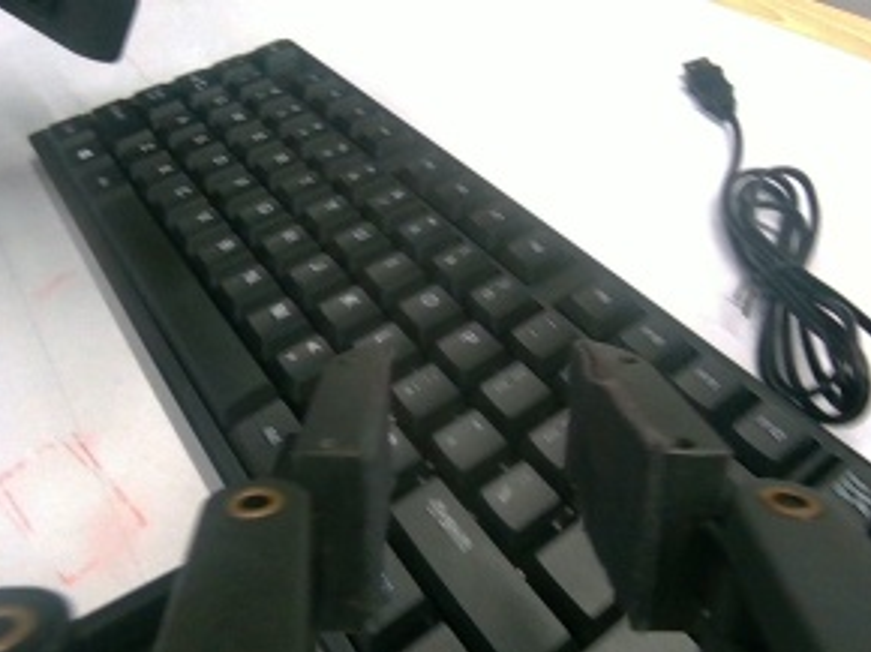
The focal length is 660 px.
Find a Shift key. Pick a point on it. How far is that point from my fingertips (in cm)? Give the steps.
Where the fingertips would meet: at (474, 397), depth ≈ 11.2 cm
Shift key: at (509, 629), depth ≈ 13.2 cm
Ahead = object depth - fingertip depth = 13.2 - 11.2 = 2.0 cm
Right of the fingertips ≈ 0.9 cm
Down from the fingertips ≈ 4.8 cm
Straight-line distance = sqrt(ahead^2 + right^2 + down^2) = sqrt(2.0^2 + 0.9^2 + 4.8^2) = 5.3 cm
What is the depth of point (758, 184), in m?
0.246
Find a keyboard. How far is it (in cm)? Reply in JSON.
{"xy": [301, 238], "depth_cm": 21.3}
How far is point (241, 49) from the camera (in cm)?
35.1
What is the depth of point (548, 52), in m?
0.336
